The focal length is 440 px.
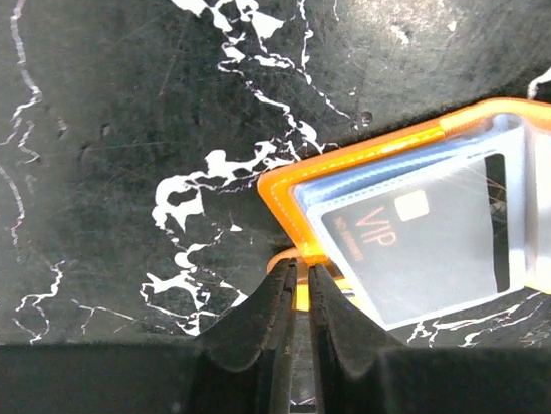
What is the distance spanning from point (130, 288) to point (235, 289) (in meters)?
0.043

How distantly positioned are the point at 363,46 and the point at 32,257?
0.139 meters

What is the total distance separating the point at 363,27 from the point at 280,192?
0.056 meters

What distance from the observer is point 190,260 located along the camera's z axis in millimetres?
170

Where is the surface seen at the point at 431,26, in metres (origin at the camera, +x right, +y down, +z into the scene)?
(0.037, -0.042, 0.100)

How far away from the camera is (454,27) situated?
101mm

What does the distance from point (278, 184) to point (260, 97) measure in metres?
0.030

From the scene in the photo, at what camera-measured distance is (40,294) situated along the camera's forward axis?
0.609 feet

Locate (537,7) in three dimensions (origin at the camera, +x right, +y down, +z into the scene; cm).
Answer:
(6.1, -4.6, 9.7)

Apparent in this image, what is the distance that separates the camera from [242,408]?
0.164 feet

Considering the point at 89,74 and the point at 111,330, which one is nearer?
the point at 89,74

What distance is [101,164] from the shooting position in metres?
0.132

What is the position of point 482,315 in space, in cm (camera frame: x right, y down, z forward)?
(10.5, 5.5, 21.1)

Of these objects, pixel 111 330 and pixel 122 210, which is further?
pixel 111 330

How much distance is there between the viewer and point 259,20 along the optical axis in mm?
100

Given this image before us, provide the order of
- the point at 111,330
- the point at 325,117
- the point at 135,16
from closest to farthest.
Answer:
the point at 135,16, the point at 325,117, the point at 111,330

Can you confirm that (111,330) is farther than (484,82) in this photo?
Yes

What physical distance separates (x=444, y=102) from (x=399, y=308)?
8.6 centimetres

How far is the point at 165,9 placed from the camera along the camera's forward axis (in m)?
0.098

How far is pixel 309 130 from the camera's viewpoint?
0.123m

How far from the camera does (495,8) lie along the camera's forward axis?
0.097 m

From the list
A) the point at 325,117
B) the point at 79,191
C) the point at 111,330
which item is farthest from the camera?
the point at 111,330

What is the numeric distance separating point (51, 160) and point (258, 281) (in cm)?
8.9
